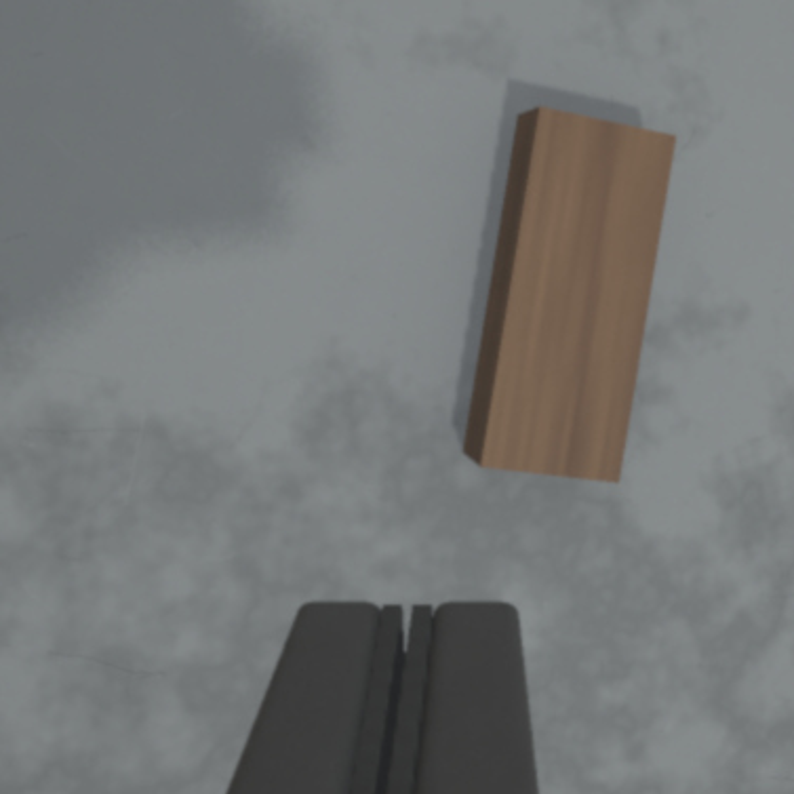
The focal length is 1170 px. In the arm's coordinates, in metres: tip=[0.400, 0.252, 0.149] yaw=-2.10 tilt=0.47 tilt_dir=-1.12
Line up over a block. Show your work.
Block: at (569, 295)
Going straight down, the gripper lands at: (289, 443)
Offset right in the image ≈ 0.052 m
Offset up in the image ≈ 0.029 m
Image right, in the arm's axes = (cos(yaw), sin(yaw)) = (cos(-2.10), sin(-2.10)) = (-0.505, -0.863)
Image up, in the arm's axes = (-sin(yaw), cos(yaw)) = (0.863, -0.505)
Move = offset right × image right + offset up × image up = 0.052 × (-0.505, -0.863) + 0.029 × (0.863, -0.505) = (-0.001, -0.060) m
New position = tip + move = (0.400, 0.252) + (-0.001, -0.060) = (0.399, 0.192) m
Distance to move = √((-0.001)² + (-0.060)²) = 0.060 m
Lined up before moving (within 0.02 m)? 0.060 ≥ 0.02, so no
